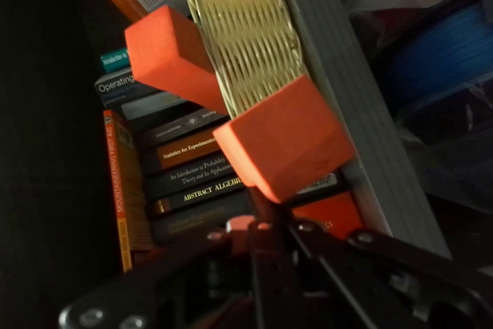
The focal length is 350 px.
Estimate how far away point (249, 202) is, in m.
0.155
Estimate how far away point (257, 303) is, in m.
0.081
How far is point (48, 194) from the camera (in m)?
0.446
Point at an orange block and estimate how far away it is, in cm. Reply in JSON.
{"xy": [169, 58], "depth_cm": 21.5}
